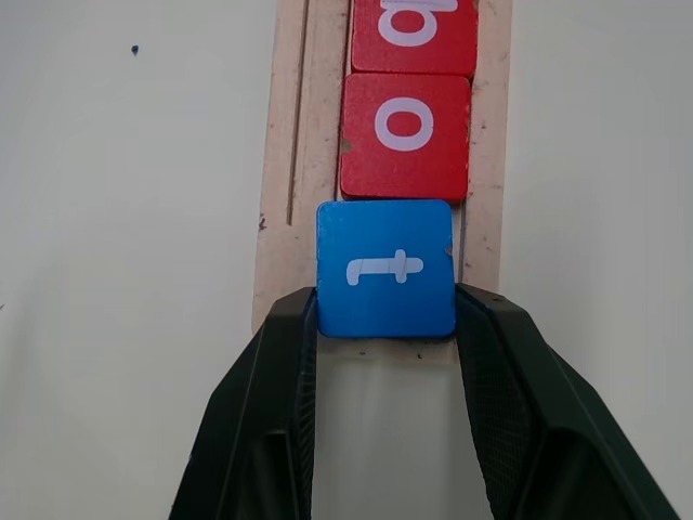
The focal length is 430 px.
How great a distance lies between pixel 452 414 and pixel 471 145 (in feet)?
0.219

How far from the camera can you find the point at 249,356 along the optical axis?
0.234 ft

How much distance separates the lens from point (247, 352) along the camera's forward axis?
7.2 cm

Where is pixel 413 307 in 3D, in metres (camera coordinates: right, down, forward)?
(0.015, 0.010, 0.092)

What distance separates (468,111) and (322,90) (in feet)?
0.122

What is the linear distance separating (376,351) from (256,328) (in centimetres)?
3.1

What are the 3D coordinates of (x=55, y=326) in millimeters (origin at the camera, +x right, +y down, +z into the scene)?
(-77, 18, 113)

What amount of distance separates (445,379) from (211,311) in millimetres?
61

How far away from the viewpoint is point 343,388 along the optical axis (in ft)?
0.346

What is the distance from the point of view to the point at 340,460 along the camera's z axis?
0.104 m

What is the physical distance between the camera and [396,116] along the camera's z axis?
102 mm

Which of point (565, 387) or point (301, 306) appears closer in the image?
point (565, 387)

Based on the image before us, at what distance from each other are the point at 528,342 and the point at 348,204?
45mm

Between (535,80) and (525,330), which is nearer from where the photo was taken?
(525,330)

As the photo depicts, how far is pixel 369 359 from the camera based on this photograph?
0.106 m

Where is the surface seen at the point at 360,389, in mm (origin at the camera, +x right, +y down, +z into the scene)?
(4, 32, 105)

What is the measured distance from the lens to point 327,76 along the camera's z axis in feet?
0.360

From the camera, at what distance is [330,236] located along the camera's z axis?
0.307 ft

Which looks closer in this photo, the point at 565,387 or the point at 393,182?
the point at 565,387

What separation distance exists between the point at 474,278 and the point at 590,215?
0.033 metres

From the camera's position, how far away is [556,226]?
0.344ft
